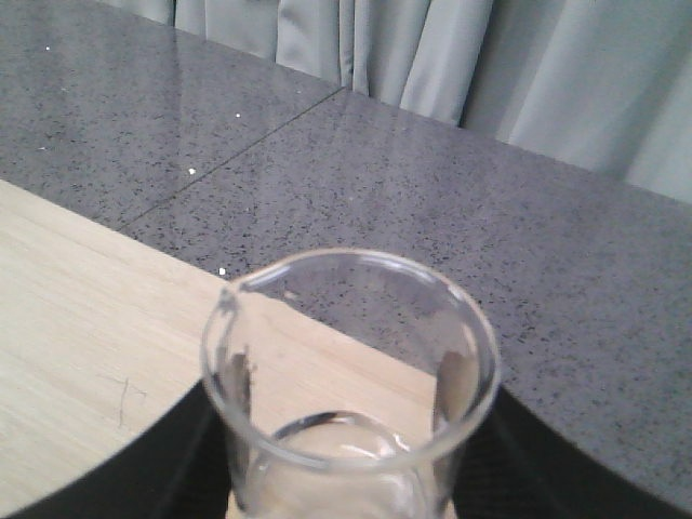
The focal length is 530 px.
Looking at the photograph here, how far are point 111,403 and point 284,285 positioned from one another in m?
0.114

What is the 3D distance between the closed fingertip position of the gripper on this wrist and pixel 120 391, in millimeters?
109

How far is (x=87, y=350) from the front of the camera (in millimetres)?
199

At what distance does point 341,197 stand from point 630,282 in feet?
0.635

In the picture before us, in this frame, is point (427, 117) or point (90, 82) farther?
point (427, 117)

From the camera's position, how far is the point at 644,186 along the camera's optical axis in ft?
1.571

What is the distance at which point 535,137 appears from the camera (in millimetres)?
478

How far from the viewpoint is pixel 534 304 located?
30.1cm

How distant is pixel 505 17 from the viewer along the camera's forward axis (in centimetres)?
45.2

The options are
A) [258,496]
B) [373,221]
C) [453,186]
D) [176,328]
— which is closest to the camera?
[258,496]

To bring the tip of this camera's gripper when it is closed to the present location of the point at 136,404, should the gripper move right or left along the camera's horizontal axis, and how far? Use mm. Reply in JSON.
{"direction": "left", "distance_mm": 74}

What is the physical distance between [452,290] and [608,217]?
1.125 feet

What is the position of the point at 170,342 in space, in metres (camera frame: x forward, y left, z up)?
(0.209, 0.071, -0.037)

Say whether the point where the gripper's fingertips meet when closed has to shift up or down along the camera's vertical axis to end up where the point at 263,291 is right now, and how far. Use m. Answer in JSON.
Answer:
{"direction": "up", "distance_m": 0.023}

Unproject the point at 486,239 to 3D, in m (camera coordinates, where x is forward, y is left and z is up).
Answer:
(0.348, -0.089, 0.006)

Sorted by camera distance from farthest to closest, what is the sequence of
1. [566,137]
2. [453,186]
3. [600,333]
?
1. [566,137]
2. [453,186]
3. [600,333]

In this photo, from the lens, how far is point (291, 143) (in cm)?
40.8

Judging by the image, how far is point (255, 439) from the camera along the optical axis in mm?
83

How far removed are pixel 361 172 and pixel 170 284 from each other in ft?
0.637

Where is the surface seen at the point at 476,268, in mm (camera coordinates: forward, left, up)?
(319, -76, -13)

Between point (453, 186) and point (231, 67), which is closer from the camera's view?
point (453, 186)

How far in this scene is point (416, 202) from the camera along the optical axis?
0.370 meters

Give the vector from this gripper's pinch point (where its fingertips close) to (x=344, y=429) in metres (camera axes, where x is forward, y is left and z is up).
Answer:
(0.022, 0.002, -0.016)

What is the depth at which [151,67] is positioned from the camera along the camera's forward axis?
1.549 feet

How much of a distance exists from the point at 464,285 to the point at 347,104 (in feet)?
0.829

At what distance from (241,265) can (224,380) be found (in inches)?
7.33

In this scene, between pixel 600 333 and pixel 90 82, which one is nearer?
pixel 600 333
